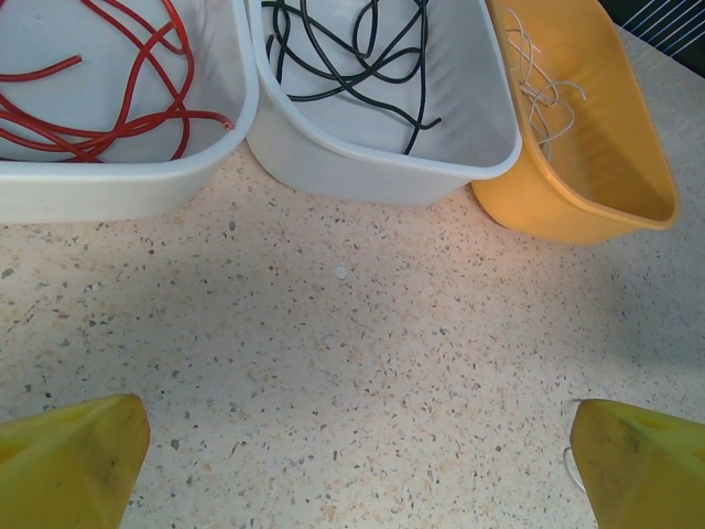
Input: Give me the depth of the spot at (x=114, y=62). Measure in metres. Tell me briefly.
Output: In this image, the depth of the spot at (x=114, y=62) is roughly 0.22 metres.
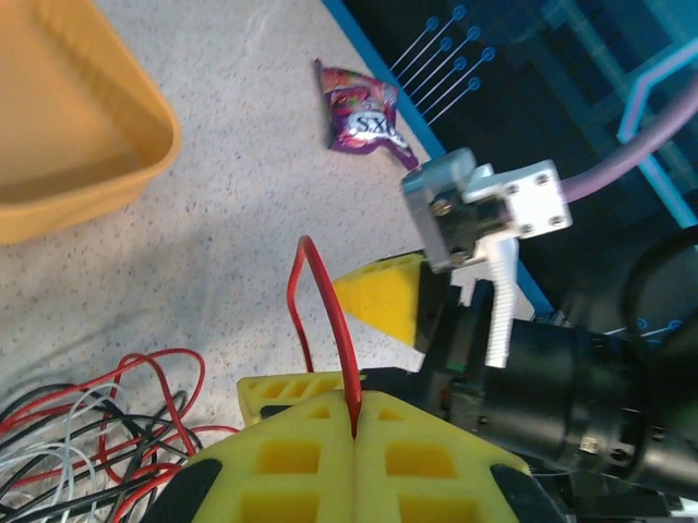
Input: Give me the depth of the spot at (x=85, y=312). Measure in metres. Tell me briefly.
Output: In this image, the depth of the spot at (x=85, y=312) is roughly 0.28 metres.
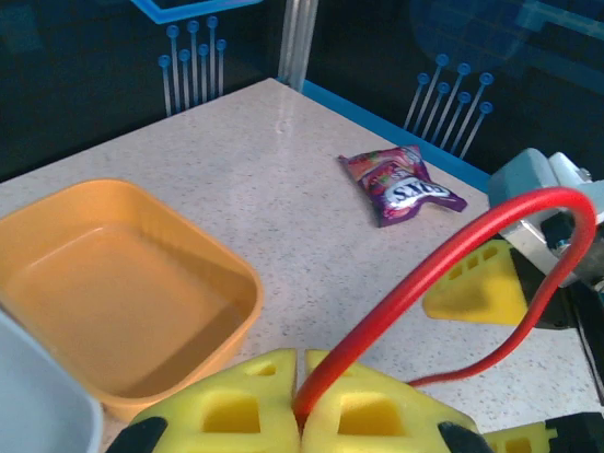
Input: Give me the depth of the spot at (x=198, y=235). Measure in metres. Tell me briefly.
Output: In this image, the depth of the spot at (x=198, y=235) is roughly 0.41 metres.
